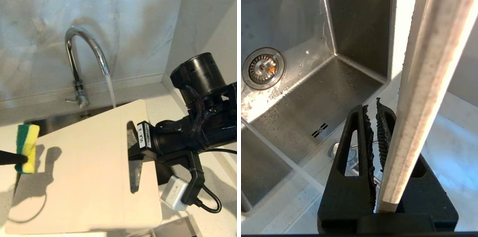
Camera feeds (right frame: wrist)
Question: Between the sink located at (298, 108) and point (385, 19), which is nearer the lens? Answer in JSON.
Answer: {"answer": "point (385, 19)"}

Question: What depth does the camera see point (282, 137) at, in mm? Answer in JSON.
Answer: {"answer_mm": 554}

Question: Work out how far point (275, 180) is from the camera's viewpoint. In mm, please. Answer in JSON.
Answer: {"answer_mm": 496}

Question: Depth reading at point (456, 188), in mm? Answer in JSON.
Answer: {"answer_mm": 564}

